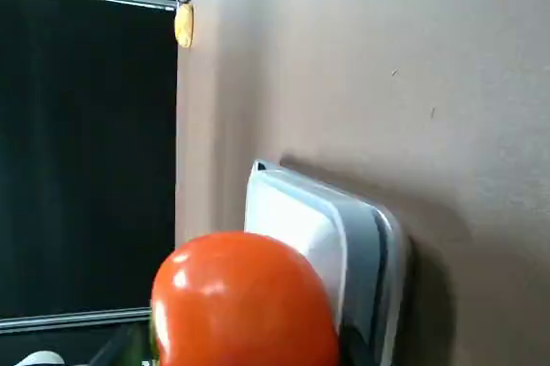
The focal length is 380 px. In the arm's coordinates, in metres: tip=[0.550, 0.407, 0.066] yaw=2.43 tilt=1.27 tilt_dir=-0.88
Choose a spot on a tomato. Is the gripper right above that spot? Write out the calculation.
Tomato: at (245, 339)
Where the gripper would land: (387, 316)
Offset right in the image ≈ 0.041 m, ignoring height (the point only appears left of the landing spot because of the viewpoint)
Offset up in the image ≈ 0.010 m, ignoring height (the point only appears below the landing spot because of the viewpoint)
Image right, in the arm's axes = (cos(yaw), sin(yaw)) = (cos(2.43), sin(2.43)) = (-0.757, 0.653)
Image up, in the arm's axes = (-sin(yaw), cos(yaw)) = (-0.653, -0.757)
Move = offset right × image right + offset up × image up = 0.041 × (-0.757, 0.653) + 0.010 × (-0.653, -0.757) = (-0.038, 0.019) m
New position = tip + move = (0.550, 0.407) + (-0.038, 0.019) = (0.512, 0.426) m
Length of the move = √((-0.038)² + 0.019²) = 0.042 m
Lined up (within 0.02 m)? 0.042 ≥ 0.02, so no
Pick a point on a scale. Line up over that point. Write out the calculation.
Scale: at (304, 224)
Where the gripper would land: (387, 316)
Offset right in the image ≈ -0.007 m
Offset up in the image ≈ 0.044 m
Image right, in the arm's axes = (cos(yaw), sin(yaw)) = (cos(2.43), sin(2.43)) = (-0.757, 0.653)
Image up, in the arm's axes = (-sin(yaw), cos(yaw)) = (-0.653, -0.757)
Move = offset right × image right + offset up × image up = -0.007 × (-0.757, 0.653) + 0.044 × (-0.653, -0.757) = (-0.023, -0.038) m
New position = tip + move = (0.550, 0.407) + (-0.023, -0.038) = (0.527, 0.369) m
Length of the move = √((-0.023)² + (-0.038)²) = 0.044 m
Lined up already (within 0.02 m)? 0.044 ≥ 0.02, so no
